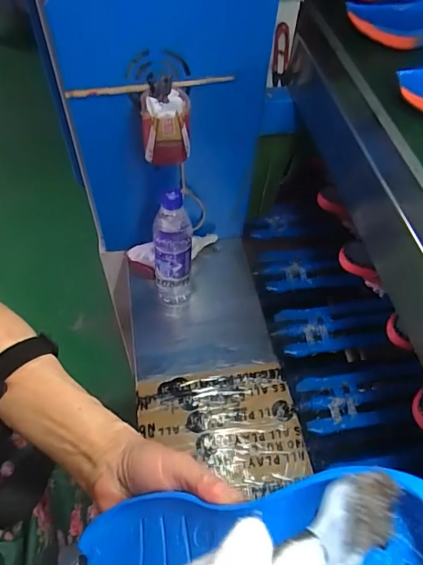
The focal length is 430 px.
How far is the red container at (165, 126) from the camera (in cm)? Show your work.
Edge pixels: (172, 87), (172, 165)
True size ≈ 10.7 cm
Apparent size = 165 − 87 = 78 px
Distance = focal length × true size / apparent size = 430 × 10.7 / 78 = 59.0 cm
